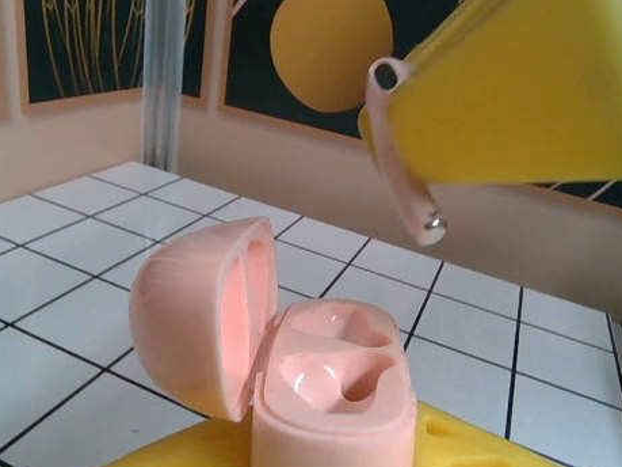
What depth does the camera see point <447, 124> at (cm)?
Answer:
Looks like 8.1cm.
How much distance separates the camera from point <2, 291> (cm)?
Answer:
I'd say 48.1cm.
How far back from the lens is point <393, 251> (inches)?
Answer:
About 27.3in.
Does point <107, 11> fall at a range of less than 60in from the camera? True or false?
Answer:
true
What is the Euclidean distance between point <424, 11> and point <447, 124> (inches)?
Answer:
Somewhere around 25.2in.
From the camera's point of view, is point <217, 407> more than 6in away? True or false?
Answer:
false
